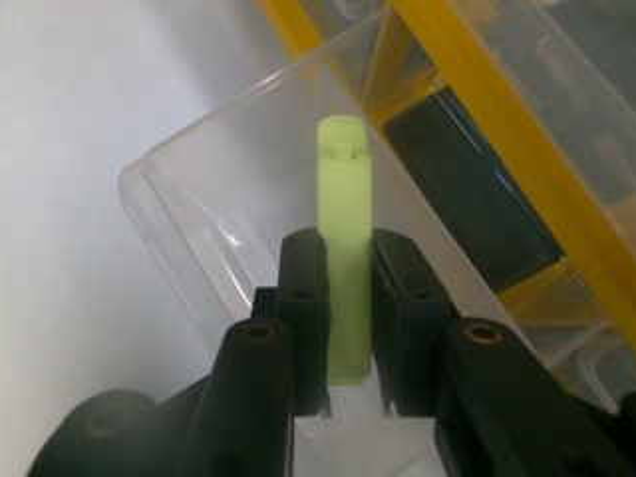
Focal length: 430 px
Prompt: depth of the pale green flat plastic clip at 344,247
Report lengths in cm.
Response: Roughly 8.8 cm from the viewpoint.

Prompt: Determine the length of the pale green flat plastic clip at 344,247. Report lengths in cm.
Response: I'd guess 5.6 cm.

